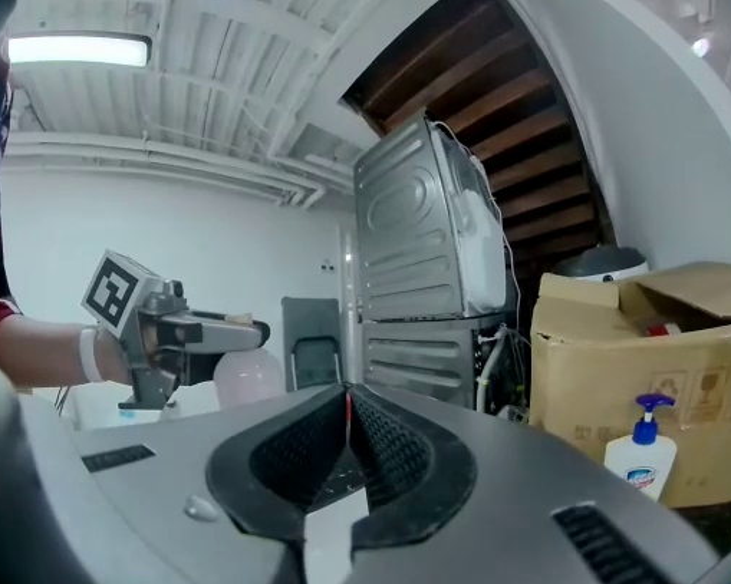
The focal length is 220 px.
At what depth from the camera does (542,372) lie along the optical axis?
27.3 cm

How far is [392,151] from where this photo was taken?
83.5cm

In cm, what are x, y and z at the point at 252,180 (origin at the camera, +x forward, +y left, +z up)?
(180.7, 111.2, 108.7)

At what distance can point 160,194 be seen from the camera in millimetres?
1475

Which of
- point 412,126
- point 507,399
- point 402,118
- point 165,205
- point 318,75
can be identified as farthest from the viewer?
point 165,205

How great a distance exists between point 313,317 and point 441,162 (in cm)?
184.4

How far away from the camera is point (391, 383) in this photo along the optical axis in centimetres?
82.6

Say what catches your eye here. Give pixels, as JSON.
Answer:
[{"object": "cardboard box", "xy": [680, 339]}]

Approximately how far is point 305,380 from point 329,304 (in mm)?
821

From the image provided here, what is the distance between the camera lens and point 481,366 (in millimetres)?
604

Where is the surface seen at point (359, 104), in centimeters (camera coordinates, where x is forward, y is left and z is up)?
(128.9, 3.2, 140.4)

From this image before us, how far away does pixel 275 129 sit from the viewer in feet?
5.109

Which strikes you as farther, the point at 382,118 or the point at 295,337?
the point at 295,337

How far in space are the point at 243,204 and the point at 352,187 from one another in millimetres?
1204

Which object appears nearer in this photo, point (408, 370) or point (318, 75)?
point (408, 370)

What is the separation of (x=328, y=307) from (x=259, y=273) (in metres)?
0.804

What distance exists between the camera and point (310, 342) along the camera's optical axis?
6.913 ft

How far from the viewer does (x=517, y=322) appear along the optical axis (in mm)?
812
